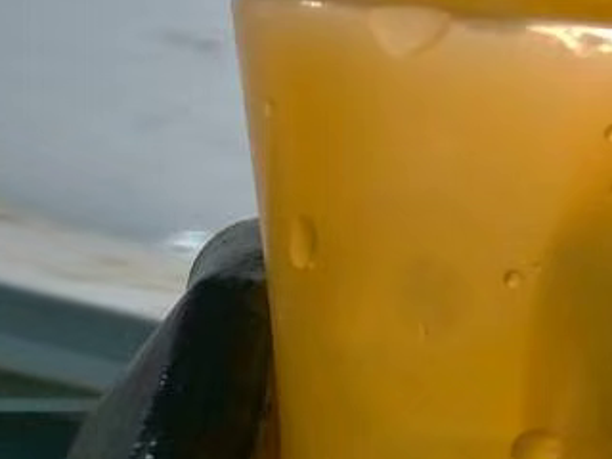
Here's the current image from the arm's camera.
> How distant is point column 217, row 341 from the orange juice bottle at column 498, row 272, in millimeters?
24 millimeters
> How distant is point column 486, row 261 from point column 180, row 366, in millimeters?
26 millimeters
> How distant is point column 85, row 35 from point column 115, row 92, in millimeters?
70 millimeters
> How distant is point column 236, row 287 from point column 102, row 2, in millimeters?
860 millimeters
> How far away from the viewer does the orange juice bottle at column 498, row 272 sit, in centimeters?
5.6 centimeters
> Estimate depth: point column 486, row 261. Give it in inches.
2.2 inches
